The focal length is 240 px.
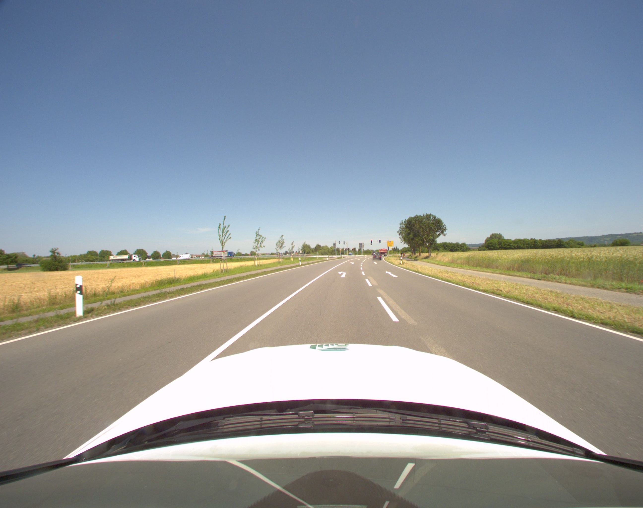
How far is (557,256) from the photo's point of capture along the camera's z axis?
1483 centimetres

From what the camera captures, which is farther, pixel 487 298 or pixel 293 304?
pixel 487 298

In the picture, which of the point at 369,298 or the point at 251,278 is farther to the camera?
the point at 251,278

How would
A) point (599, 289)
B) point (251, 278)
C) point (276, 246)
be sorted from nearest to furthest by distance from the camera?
point (599, 289) → point (251, 278) → point (276, 246)

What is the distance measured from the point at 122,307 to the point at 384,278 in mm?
12173

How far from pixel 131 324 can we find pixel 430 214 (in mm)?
50230

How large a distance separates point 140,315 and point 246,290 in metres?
4.15

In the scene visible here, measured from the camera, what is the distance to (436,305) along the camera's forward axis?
6876 mm

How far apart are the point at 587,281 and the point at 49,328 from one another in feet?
63.2

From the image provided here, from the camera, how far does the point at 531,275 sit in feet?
48.1

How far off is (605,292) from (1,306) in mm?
24068

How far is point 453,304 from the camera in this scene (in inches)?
277

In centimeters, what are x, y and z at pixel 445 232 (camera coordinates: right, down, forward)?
(2437, -402, 4901)

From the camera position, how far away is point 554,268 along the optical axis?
587 inches

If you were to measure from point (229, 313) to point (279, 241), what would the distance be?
134 feet

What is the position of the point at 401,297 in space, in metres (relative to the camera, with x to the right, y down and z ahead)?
(2.58, 1.52, 8.24)

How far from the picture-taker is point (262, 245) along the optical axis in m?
37.1

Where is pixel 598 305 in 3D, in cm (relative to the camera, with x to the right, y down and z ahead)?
(755, 144, 666)

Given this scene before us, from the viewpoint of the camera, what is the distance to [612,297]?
27.0 feet

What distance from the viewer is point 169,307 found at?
277 inches

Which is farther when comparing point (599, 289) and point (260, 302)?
point (599, 289)

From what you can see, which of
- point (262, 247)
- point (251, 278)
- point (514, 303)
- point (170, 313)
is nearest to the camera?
point (170, 313)

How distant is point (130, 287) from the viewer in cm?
1595
